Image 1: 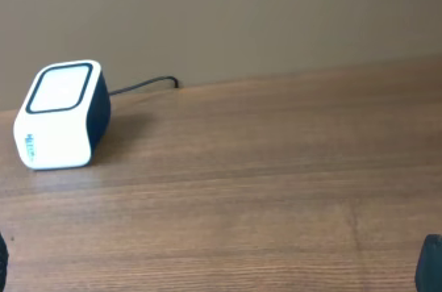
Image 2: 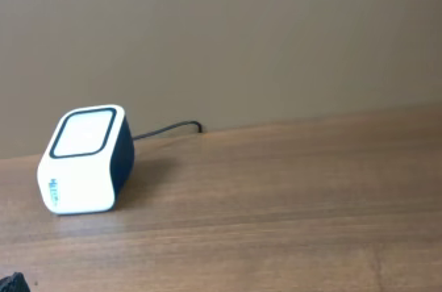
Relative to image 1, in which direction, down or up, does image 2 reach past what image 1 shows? Up
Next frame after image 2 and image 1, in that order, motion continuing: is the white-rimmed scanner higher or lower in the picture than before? Higher
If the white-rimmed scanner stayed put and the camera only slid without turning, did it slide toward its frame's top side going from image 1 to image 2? Yes
